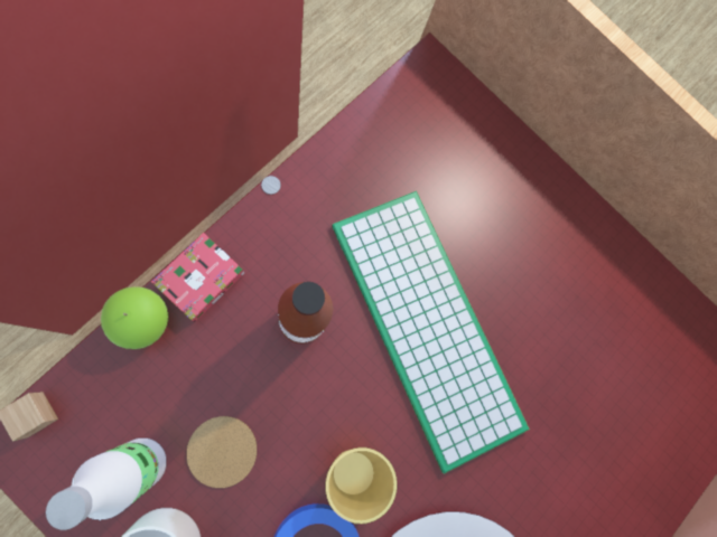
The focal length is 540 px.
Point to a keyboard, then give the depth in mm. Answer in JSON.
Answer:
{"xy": [430, 330], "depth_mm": 726}

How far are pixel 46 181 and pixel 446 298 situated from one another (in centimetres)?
66.5

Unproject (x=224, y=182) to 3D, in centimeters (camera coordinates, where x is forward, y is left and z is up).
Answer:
(150.7, 37.1, 23.7)

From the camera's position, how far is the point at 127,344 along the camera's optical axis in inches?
25.21

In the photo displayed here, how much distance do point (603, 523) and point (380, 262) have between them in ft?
1.498

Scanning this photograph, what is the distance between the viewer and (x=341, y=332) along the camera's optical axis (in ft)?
2.387

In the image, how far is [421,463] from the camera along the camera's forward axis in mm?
709

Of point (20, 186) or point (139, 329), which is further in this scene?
point (20, 186)

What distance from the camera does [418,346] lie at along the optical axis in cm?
72.3

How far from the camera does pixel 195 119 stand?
3.618 feet

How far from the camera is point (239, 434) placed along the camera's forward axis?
2.241ft

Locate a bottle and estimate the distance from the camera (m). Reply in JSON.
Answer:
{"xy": [306, 305], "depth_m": 0.497}

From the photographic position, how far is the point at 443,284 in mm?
740

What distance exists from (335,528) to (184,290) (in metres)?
0.346

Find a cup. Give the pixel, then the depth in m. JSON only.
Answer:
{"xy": [361, 486], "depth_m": 0.690}

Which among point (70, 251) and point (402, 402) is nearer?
point (402, 402)

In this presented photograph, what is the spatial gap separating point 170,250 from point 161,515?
1.060 metres

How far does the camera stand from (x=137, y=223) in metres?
1.268

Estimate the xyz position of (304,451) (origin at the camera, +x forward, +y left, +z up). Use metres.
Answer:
(0.693, 0.069, -0.233)

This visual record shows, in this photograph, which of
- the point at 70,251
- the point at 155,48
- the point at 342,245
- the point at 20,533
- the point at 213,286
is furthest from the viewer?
the point at 20,533
